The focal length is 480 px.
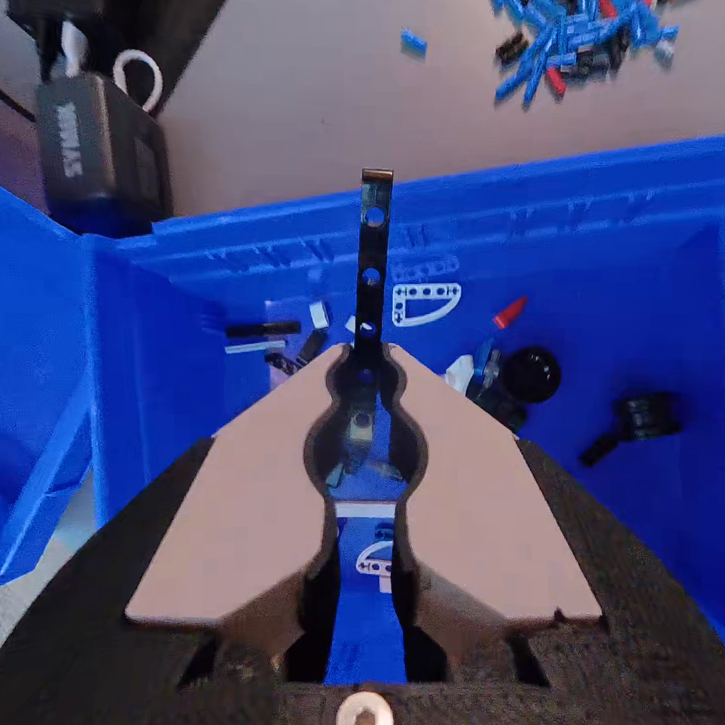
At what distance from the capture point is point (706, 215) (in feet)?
0.712

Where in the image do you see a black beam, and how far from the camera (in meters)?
[373,256], 0.135 meters

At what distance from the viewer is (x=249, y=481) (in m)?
0.084

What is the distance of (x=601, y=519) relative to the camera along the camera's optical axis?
0.252 feet

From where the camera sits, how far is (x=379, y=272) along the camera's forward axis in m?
0.136

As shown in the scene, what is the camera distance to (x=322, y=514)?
7.8 cm

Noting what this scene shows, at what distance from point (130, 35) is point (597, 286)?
338mm

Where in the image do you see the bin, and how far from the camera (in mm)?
[663,318], 261 mm

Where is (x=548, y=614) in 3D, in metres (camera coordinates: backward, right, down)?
(-0.062, 0.025, 0.034)

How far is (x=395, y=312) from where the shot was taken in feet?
0.945

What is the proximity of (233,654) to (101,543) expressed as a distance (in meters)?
0.029

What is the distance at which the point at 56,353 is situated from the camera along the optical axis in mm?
334

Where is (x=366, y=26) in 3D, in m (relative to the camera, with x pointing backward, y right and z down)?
(-0.305, 0.003, -0.200)

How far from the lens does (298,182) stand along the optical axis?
31.0 centimetres

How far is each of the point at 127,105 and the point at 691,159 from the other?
0.931 feet
